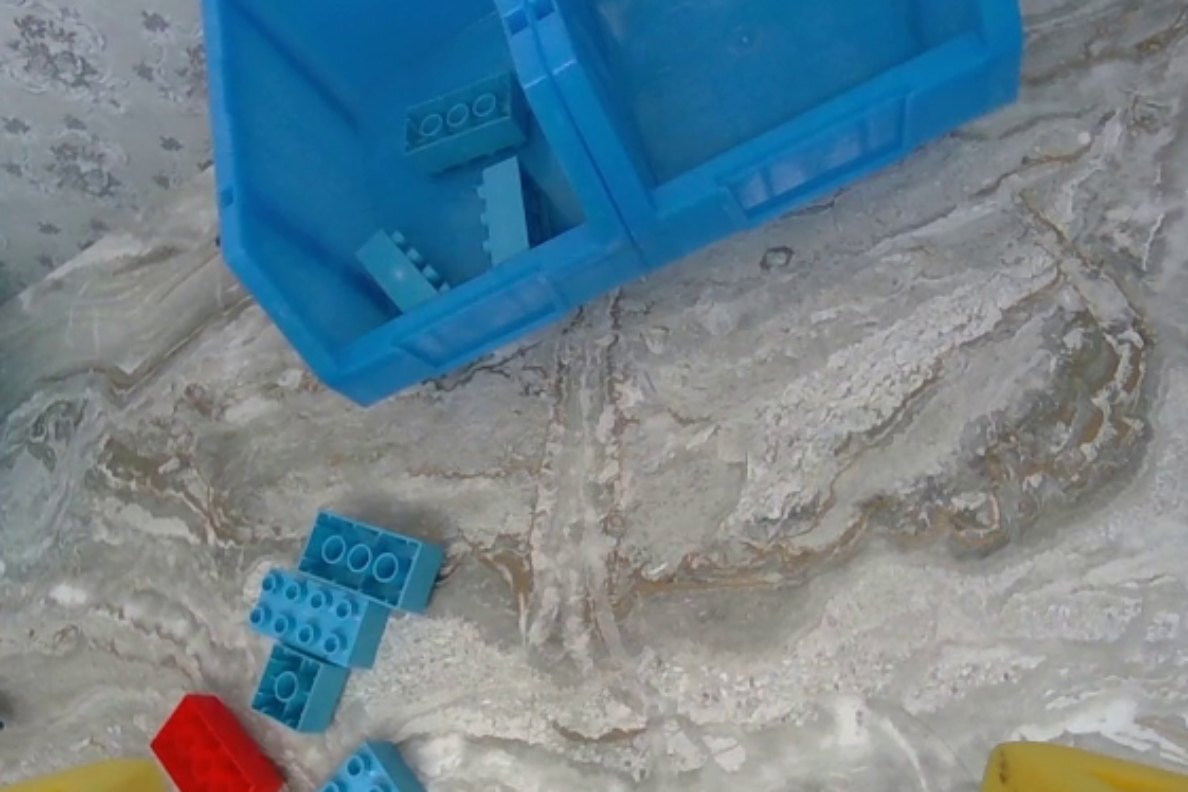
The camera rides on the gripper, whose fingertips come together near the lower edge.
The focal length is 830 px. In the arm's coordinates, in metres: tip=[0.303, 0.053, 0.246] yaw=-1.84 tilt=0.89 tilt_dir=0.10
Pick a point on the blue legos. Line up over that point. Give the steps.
Blue legos: at (367, 558)
Where the gripper would land: (848, 786)
Gap right in the picture ≈ -0.199 m
Gap up in the picture ≈ 0.105 m
Picture right, in the arm's axes = (cos(yaw), sin(yaw)) = (cos(-1.84), sin(-1.84)) = (-0.266, -0.964)
Picture up, in the arm's axes = (-sin(yaw), cos(yaw)) = (0.964, -0.266)
Move = gap right × picture right + gap up × picture up = -0.199 × (-0.266, -0.964) + 0.105 × (0.964, -0.266) = (0.154, 0.164) m
Goal = tip + move = (0.303, 0.053) + (0.154, 0.164) = (0.457, 0.217) m
Length of the move = √(0.154² + 0.164²) = 0.225 m
Already lined up (within 0.02 m)? 0.225 ≥ 0.02, so no
